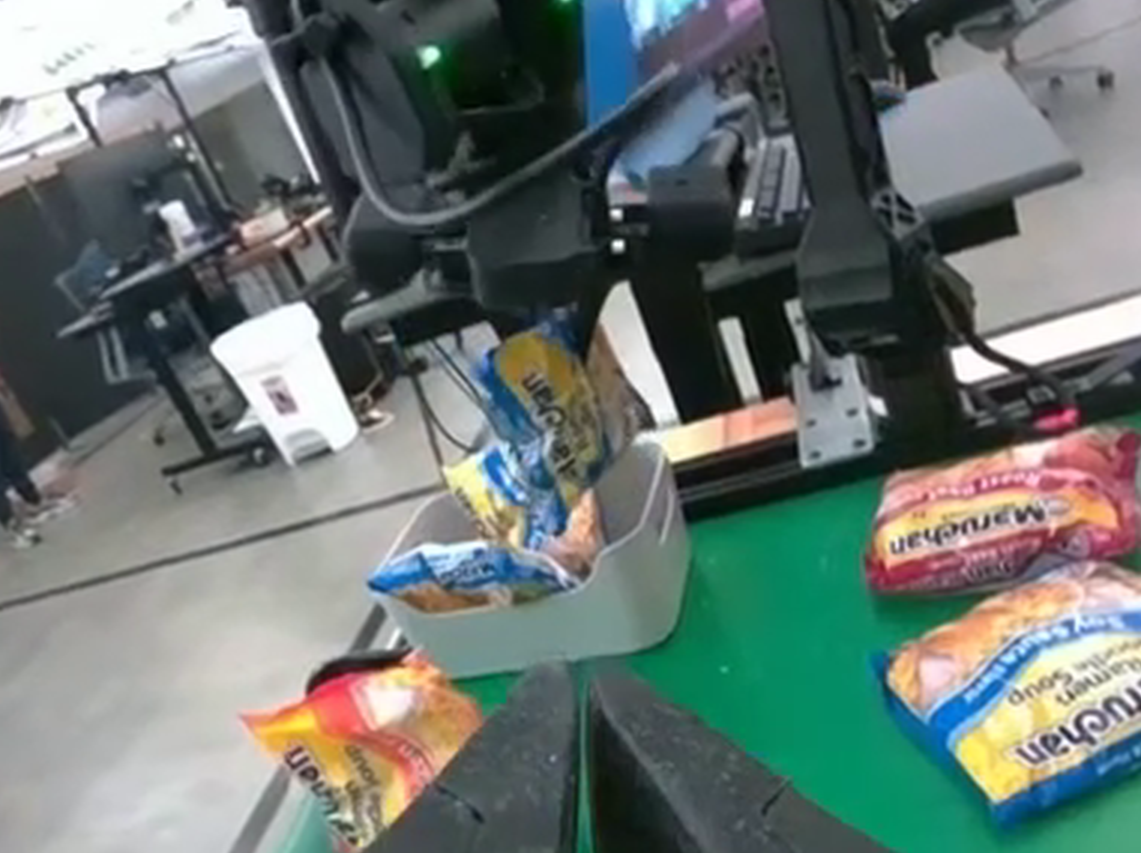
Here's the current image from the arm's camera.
A cursor meant for the red-and-yellow packet near 366,737 was placed on the blue-marked packet near 1091,671 by mistake. Which direction, as seen in this photo, corrects it: left or right? -> Left
For someone opposite the camera, to bring the red-and-yellow packet near 366,737 closer to the blue-marked packet near 1091,671, should I say move it to your left or right? -> Left
If both were moved onto an empty tray, which would take up more of its surface, the blue-marked packet near 1091,671 or the white bin near 274,357? -> The white bin
